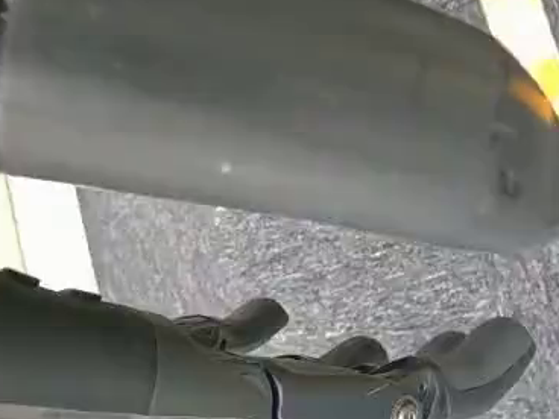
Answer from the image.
**Question:** Give the depth of the point at (377, 274) relative to the camera.
**Answer:** 74.7 cm

**Question:** Is the point at (175, 292) nearer than 60 cm to the camera or not? Reply YES or NO.
**Answer:** NO

**Question:** what is distance of the point at (161, 283) to the camera
**Answer:** 109.1 cm

**Question:** Let me check the distance from the point at (377, 274) to the point at (383, 267).
**Answer:** 1.3 cm

**Question:** Which is at a greater distance from the camera, the point at (555, 392) or the point at (140, 252)?
**Answer:** the point at (140, 252)

**Question:** What distance separates the point at (383, 267) from the camera?
**Answer:** 73.8 cm

